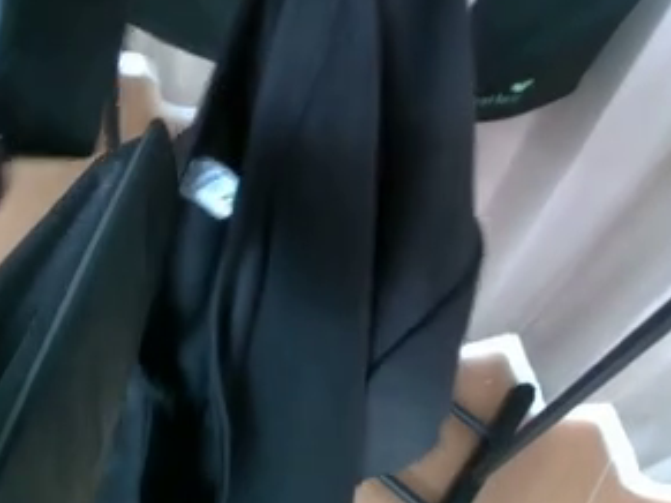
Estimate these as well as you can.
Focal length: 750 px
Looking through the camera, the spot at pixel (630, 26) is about 71.5 centimeters away.
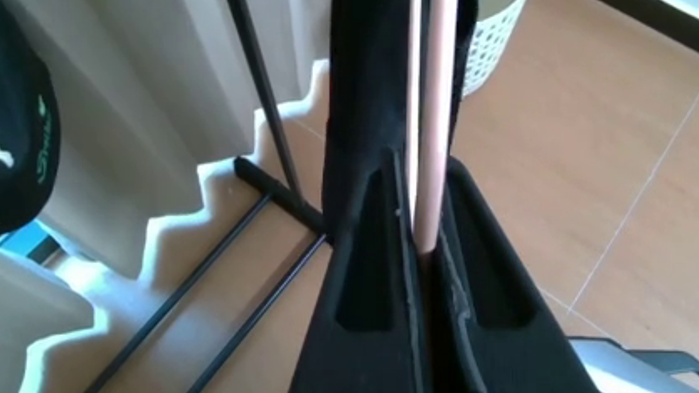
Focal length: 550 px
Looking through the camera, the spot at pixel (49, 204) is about 84.7 centimeters away.
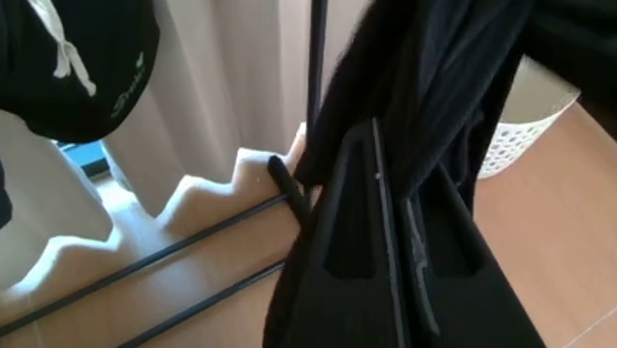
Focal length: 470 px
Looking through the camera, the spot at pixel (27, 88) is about 46.6 centimeters away.
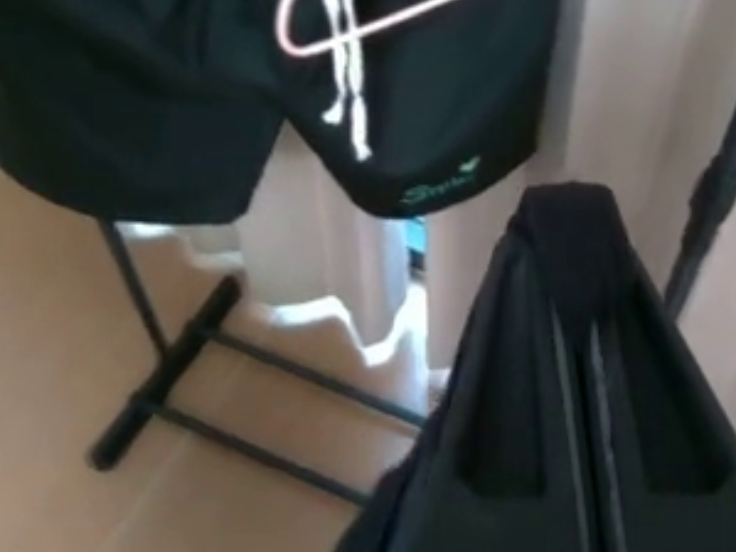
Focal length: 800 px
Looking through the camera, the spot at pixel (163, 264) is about 161.8 centimeters away.
